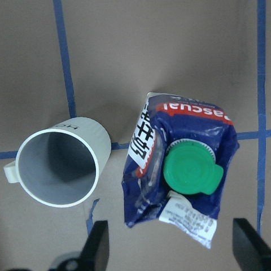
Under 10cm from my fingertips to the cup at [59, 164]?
no
